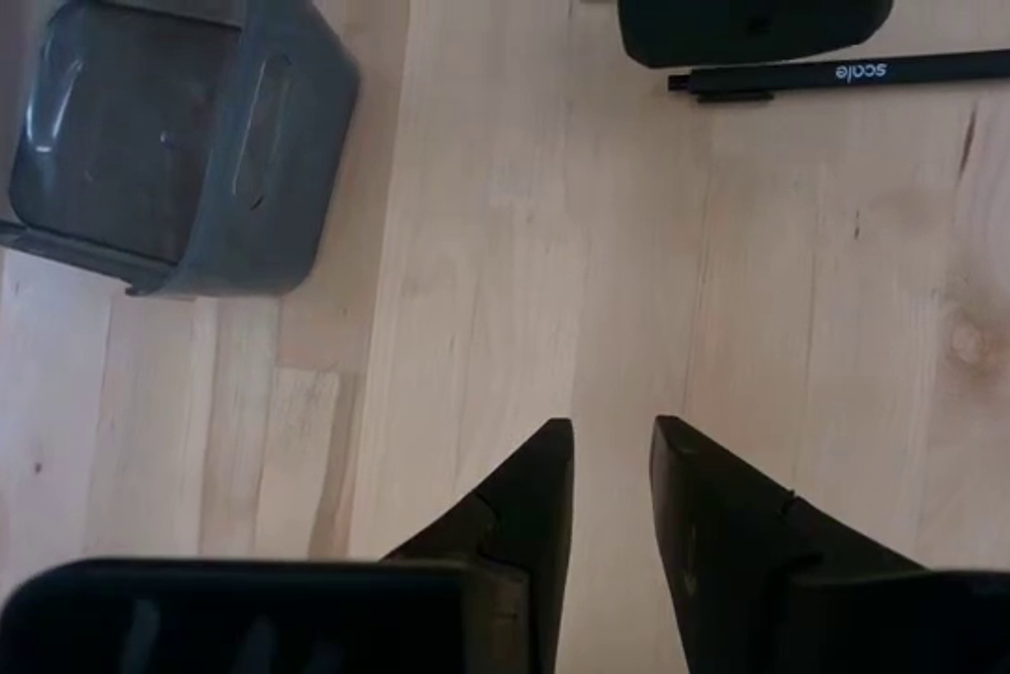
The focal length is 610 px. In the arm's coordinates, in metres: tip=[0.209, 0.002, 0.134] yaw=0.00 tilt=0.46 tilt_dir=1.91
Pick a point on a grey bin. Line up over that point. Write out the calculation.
Grey bin: at (189, 111)
Where the gripper would land: (637, 416)
Gap right in the image ≈ -0.213 m
Gap up in the image ≈ 0.146 m
Image right, in the arm's axes = (cos(yaw), sin(yaw)) = (cos(0.00), sin(0.00)) = (1.000, 0.000)
Image up, in the arm's axes = (-sin(yaw), cos(yaw)) = (0.000, 1.000)
Move = gap right × image right + gap up × image up = -0.213 × (1.000, 0.000) + 0.146 × (0.000, 1.000) = (-0.213, 0.146) m
Goal = tip + move = (0.209, 0.002) + (-0.213, 0.146) = (-0.004, 0.148) m
Distance to move = √((-0.213)² + 0.146²) = 0.258 m
Lined up to begin with (within 0.02 m)? 0.258 ≥ 0.02, so no
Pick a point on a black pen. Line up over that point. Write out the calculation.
Black pen: at (722, 85)
Where the gripper would land: (637, 416)
Gap right in the image ≈ 0.037 m
Gap up in the image ≈ 0.132 m
Image right, in the arm's axes = (cos(yaw), sin(yaw)) = (cos(0.00), sin(0.00)) = (1.000, 0.000)
Image up, in the arm's axes = (-sin(yaw), cos(yaw)) = (0.000, 1.000)
Move = gap right × image right + gap up × image up = 0.037 × (1.000, 0.000) + 0.132 × (0.000, 1.000) = (0.037, 0.132) m
Goal = tip + move = (0.209, 0.002) + (0.037, 0.132) = (0.246, 0.134) m
Distance to move = √(0.037² + 0.132²) = 0.137 m
Lined up to begin with (within 0.02 m)? 0.137 ≥ 0.02, so no
